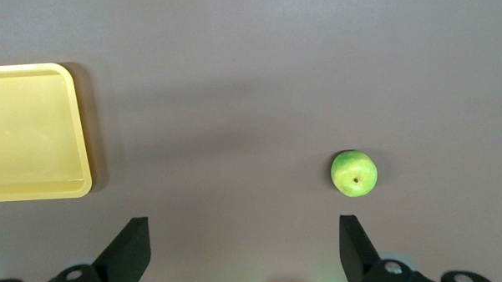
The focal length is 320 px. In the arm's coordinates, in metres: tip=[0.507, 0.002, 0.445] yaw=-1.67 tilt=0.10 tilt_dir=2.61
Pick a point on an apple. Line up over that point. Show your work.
Apple: at (353, 172)
Spot straight below the gripper: (267, 87)
Error right in the picture ~ 0.153 m
Error up in the picture ~ -0.143 m
Picture right, in the arm's axes = (cos(yaw), sin(yaw)) = (cos(-1.67), sin(-1.67)) = (-0.099, -0.995)
Picture up, in the arm's axes = (-sin(yaw), cos(yaw)) = (0.995, -0.099)
Move = error right * picture right + error up * picture up = 0.153 * (-0.099, -0.995) + (-0.143) * (0.995, -0.099) = (-0.157, -0.138) m
Target = tip + move = (0.507, 0.002) + (-0.157, -0.138) = (0.350, -0.136) m
Length of the move = sqrt((-0.157)**2 + (-0.138)**2) = 0.209 m
Already lined up (within 0.02 m)? 0.209 >= 0.02, so no
